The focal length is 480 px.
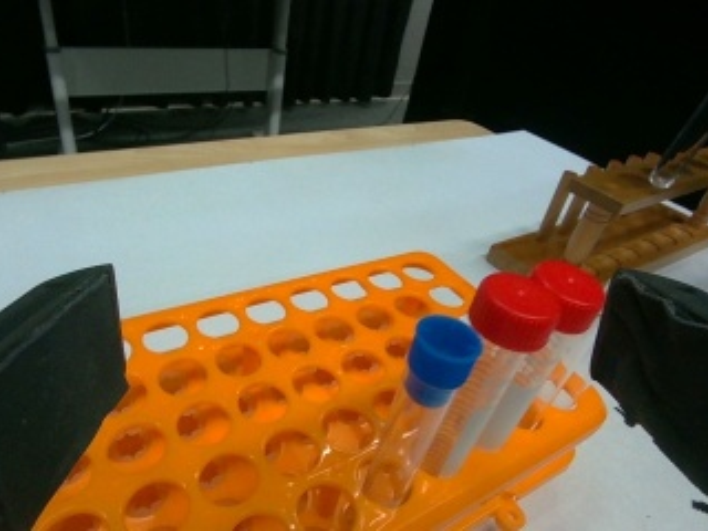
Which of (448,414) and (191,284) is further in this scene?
(191,284)

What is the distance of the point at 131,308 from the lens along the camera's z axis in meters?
0.264

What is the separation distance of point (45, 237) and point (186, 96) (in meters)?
2.051

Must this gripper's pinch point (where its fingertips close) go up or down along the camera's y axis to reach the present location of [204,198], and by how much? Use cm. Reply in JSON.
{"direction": "up", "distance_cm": 6.2}

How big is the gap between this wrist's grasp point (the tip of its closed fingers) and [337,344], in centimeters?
9.5

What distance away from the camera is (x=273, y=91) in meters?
1.799

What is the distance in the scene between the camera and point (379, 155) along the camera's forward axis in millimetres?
506

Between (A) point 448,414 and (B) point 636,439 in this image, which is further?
(B) point 636,439

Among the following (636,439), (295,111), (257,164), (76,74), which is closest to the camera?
(636,439)

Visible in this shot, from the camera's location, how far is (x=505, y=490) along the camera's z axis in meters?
0.176

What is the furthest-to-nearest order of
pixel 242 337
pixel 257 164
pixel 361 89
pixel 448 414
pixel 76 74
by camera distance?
pixel 361 89 > pixel 76 74 > pixel 257 164 > pixel 242 337 > pixel 448 414

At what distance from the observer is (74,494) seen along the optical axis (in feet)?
0.439

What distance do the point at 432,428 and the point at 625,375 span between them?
0.189 ft

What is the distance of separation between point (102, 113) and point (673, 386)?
7.446 ft

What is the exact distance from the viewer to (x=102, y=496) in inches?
5.31

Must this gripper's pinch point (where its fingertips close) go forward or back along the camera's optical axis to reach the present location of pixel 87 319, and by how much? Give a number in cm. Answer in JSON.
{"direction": "back", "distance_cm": 4.2}

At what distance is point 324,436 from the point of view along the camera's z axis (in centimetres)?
16.6

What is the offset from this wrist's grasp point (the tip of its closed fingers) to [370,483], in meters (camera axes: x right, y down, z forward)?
(0.005, 0.060, 0.036)

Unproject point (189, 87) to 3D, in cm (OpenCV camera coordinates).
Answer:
(-60.0, -64.7, 169.7)

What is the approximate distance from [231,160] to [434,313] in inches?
12.81

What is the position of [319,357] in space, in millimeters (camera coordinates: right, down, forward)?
(-14, 38, 196)

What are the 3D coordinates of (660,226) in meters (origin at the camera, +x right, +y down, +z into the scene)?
(0.269, -0.034, 0.447)

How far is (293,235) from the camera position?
35.4 cm

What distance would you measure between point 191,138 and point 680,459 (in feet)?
6.752

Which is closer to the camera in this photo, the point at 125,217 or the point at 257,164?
the point at 125,217

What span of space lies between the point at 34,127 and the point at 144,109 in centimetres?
46.1

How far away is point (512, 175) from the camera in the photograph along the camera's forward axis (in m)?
0.525
